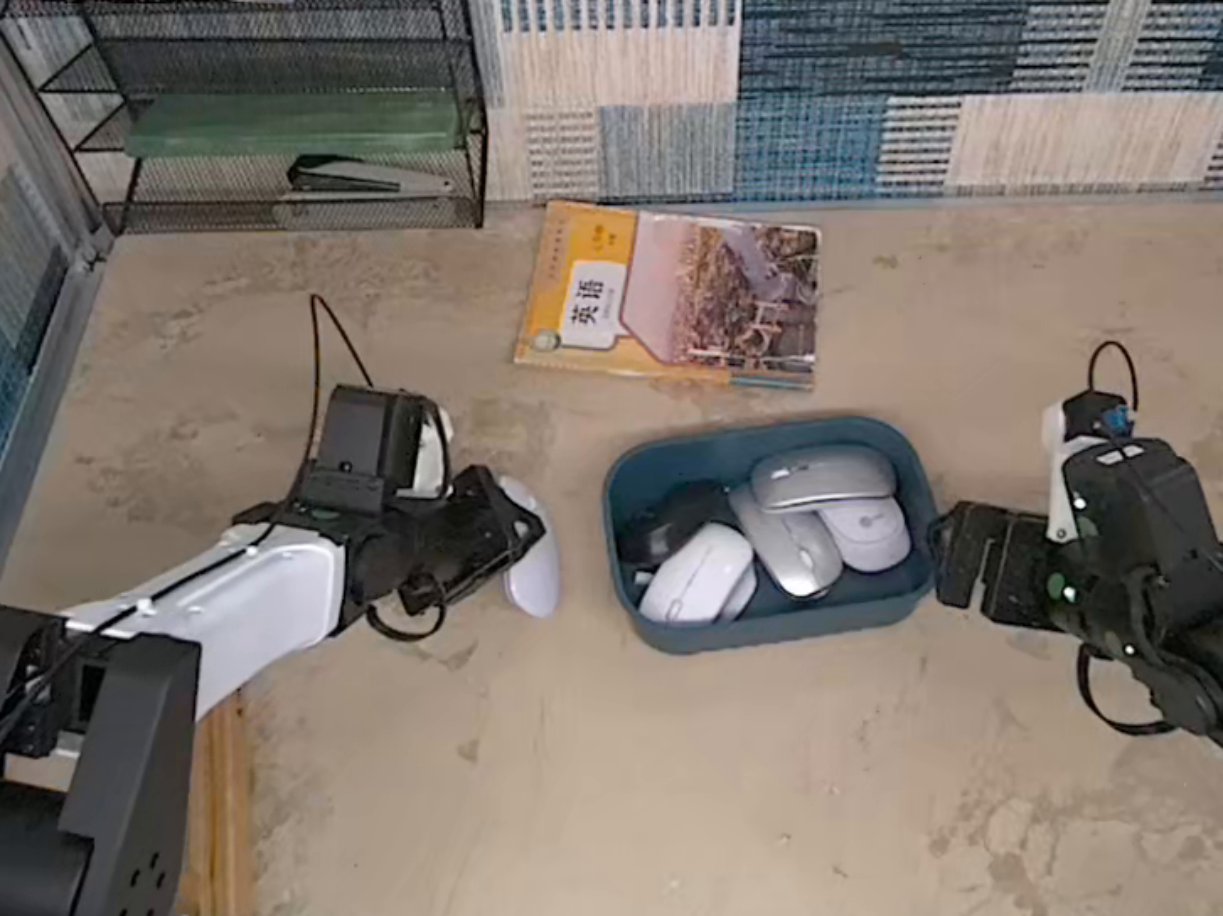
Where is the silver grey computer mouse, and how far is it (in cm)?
(802, 480), 99.2 cm
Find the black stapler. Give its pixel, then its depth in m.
(312, 174), 1.112 m
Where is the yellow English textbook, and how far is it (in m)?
(704, 298), 1.145 m
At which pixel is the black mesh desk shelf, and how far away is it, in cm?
(292, 46), 112.9 cm
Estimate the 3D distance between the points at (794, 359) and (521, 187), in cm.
33.0
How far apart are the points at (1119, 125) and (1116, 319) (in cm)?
19.5
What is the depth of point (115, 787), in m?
0.468
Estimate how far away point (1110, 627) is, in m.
0.687
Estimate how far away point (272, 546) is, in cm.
65.5
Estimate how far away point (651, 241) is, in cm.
119.2
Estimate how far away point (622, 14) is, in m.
1.098
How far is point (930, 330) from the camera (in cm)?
114.4
